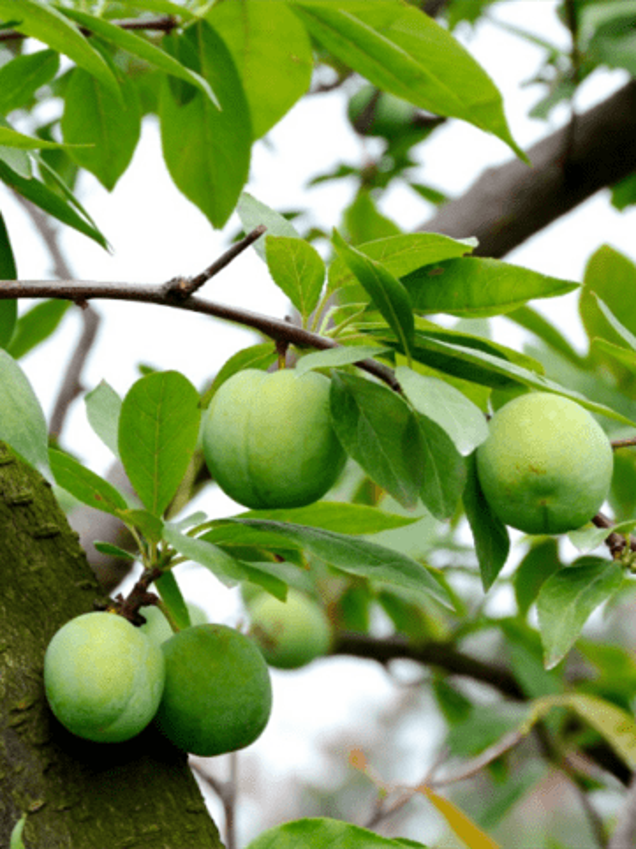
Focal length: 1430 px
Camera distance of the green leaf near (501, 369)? Around 39.7cm
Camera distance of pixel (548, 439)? Around 41.5cm
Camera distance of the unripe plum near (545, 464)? Around 41.3cm
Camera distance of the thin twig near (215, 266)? Around 40.2cm
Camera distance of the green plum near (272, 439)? Around 41.9cm
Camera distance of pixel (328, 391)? Around 43.2cm
